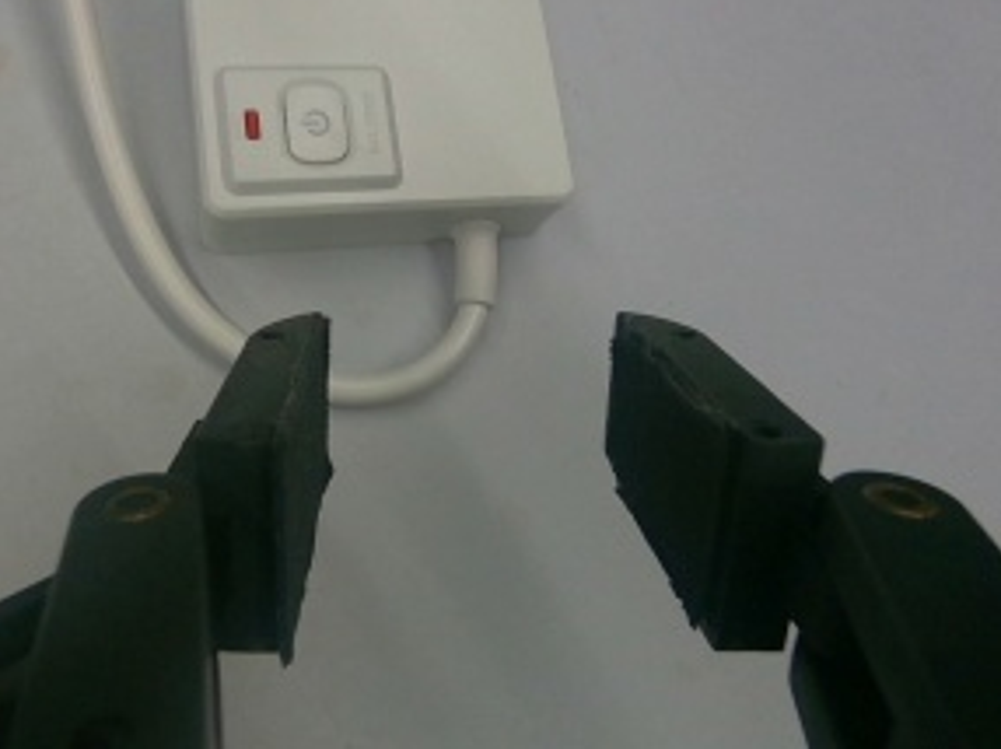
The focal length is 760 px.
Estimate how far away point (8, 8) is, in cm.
18.1
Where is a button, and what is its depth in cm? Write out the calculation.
Position in the image: (316, 127)
Endpoints: (285, 122), (344, 122)
Span in the image = 344 - 285 = 59 px
Real span ≈ 1.3 cm
Distance = focal length × real span / span in the image = 760 × 1.3 / 59 = 16.7 cm
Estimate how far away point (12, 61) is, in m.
0.178
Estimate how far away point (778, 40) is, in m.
0.233
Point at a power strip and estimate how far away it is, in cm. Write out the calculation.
Position in the image: (379, 113)
Endpoints: (195, 83), (547, 57)
Span in the image = √((547 - 195)² + (83 - 57)²) = 353 px
Real span ≈ 8.3 cm
Distance = focal length × real span / span in the image = 760 × 8.3 / 353 = 17.9 cm
